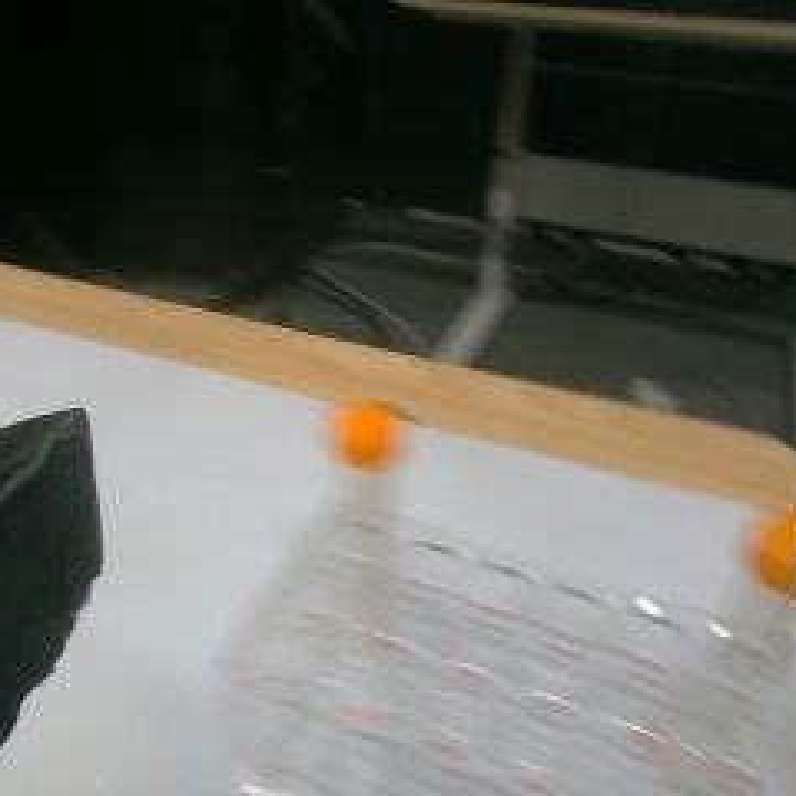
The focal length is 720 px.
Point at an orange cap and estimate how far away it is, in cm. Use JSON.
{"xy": [366, 426], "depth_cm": 21.5}
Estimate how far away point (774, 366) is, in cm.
163.4
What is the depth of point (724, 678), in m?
0.207
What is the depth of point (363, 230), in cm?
221.5
